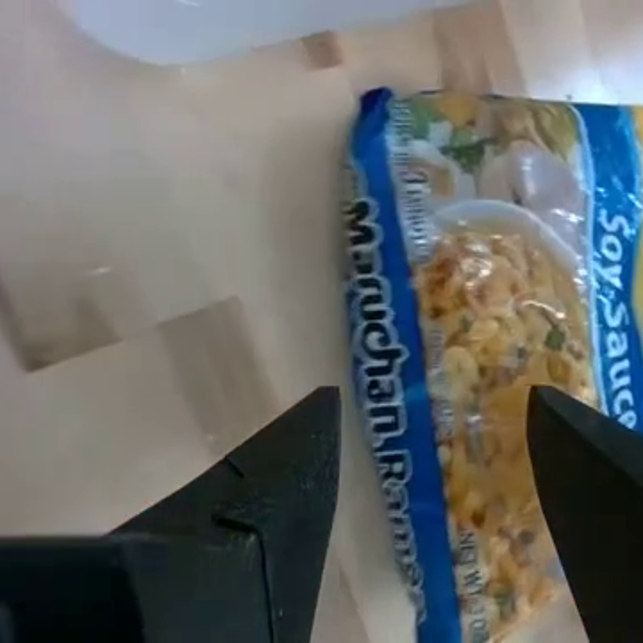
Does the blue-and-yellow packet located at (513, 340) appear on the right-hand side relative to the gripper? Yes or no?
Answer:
yes
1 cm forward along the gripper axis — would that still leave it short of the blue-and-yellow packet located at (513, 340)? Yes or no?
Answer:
yes
